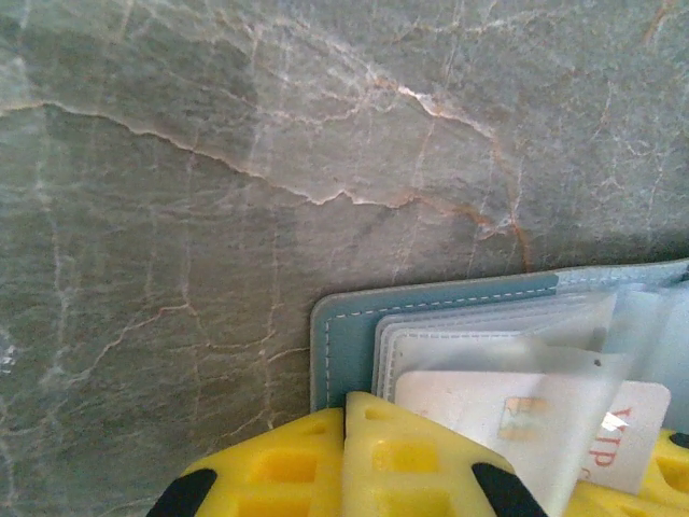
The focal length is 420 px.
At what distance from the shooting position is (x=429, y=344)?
0.285ft

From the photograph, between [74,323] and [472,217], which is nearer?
[74,323]

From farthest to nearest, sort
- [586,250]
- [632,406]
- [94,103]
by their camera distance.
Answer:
[586,250] → [632,406] → [94,103]

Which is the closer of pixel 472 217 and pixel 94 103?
pixel 94 103

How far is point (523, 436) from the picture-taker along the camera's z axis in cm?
9.0

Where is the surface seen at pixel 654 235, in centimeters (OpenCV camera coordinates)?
(8.8, -0.7, 11.8)

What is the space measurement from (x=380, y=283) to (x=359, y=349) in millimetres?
14

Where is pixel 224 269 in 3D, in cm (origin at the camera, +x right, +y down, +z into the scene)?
(-2.1, 0.2, 7.6)

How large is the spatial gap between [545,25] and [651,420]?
8.3 cm

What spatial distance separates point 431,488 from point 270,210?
50 mm

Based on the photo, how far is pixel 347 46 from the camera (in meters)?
0.07

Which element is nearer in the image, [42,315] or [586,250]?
[42,315]

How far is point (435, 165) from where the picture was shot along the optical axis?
85 mm

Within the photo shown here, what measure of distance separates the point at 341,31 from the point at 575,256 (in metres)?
0.08

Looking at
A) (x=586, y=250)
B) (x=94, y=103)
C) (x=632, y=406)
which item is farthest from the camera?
(x=586, y=250)

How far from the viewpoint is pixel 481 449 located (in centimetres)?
6.6

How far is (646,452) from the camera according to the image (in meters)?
0.09

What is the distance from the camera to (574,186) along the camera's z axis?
10.1cm

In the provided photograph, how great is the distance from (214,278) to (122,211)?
19 mm

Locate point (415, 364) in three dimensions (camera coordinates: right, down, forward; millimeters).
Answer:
(16, 22, 88)

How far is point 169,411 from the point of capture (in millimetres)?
81

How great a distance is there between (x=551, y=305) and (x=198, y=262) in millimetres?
78

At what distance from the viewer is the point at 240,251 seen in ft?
0.25
